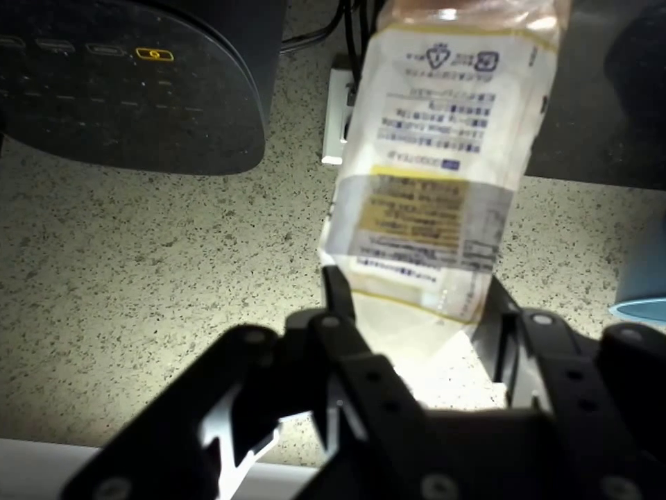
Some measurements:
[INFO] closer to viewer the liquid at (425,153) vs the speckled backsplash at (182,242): liquid
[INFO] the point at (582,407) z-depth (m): 0.090
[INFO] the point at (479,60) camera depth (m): 0.144
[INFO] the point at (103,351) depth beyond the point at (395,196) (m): 0.359
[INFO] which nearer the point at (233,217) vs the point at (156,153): point at (156,153)
